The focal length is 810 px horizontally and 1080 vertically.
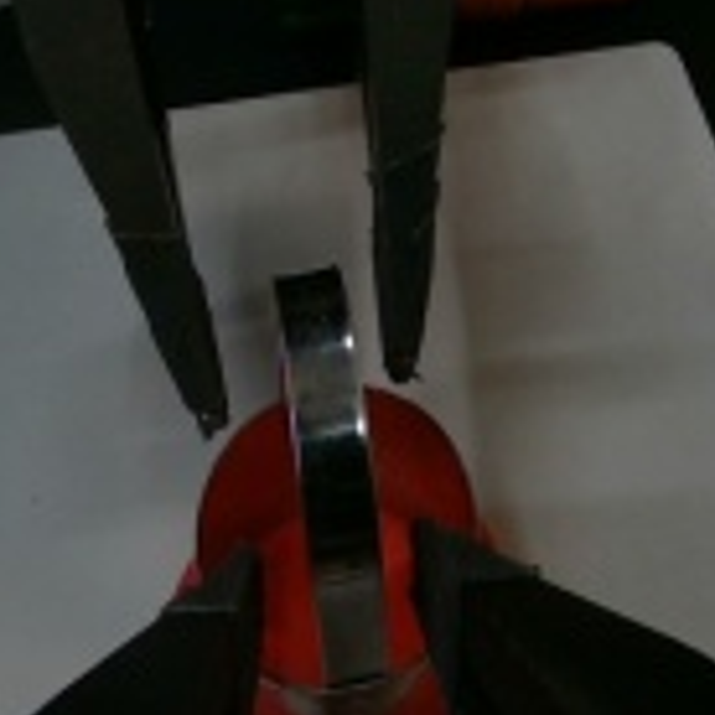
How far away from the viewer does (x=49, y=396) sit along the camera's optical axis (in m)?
0.228

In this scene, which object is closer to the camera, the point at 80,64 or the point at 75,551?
the point at 80,64

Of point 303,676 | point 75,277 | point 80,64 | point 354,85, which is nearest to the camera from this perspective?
point 303,676

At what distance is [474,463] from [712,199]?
0.345 feet

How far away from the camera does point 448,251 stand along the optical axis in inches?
9.71

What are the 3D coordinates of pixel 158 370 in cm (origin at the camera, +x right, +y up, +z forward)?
(-5.7, -0.3, 23.0)

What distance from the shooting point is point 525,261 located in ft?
0.794

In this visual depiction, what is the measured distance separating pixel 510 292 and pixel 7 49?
0.222 m

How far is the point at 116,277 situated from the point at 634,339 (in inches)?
6.05

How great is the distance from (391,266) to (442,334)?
0.209 feet

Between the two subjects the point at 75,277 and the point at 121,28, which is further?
the point at 75,277

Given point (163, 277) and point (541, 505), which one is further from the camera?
point (541, 505)

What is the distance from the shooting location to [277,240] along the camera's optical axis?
0.833 feet

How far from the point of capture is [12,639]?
0.619ft

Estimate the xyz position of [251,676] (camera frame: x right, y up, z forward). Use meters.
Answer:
(-0.017, -0.039, 0.129)

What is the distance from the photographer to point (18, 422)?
0.224m

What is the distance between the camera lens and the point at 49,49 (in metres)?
0.152

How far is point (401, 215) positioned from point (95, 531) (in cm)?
10.1

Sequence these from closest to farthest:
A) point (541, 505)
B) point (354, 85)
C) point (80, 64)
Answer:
point (80, 64) → point (541, 505) → point (354, 85)

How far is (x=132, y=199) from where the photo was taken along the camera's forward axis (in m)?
0.161

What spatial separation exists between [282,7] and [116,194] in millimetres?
158

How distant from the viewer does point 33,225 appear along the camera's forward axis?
10.52 inches

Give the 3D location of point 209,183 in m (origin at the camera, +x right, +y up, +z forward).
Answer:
(-0.049, 0.043, 0.271)
